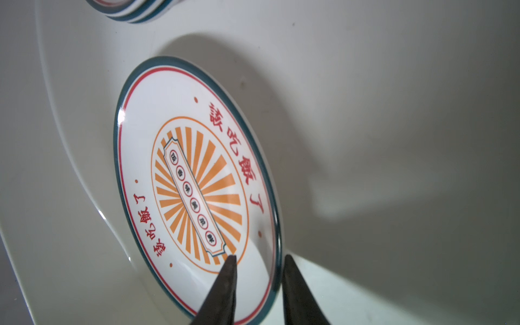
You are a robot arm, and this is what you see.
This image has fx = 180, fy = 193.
What's the sideways correction so the jaws line up with the single sunburst plate located at <197, 183>?

4 cm left

Do the fingers need to come up or go down in the wrist cam's view to aim at the single sunburst plate located at <197, 183>?

up

